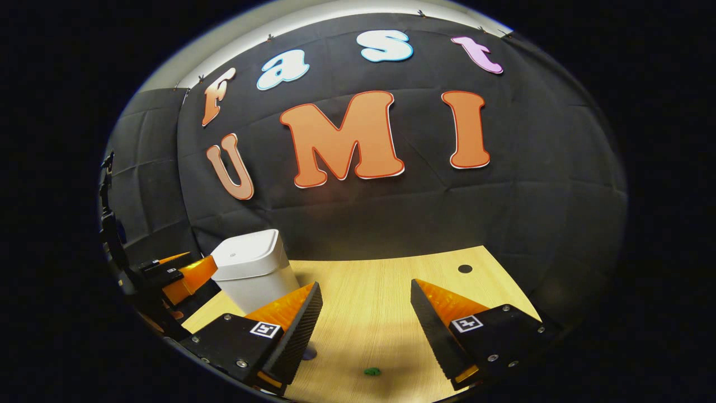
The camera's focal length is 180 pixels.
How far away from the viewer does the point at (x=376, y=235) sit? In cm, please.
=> 54.0 cm
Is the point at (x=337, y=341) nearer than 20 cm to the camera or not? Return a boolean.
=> False
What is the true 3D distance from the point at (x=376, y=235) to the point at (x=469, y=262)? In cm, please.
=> 31.7 cm
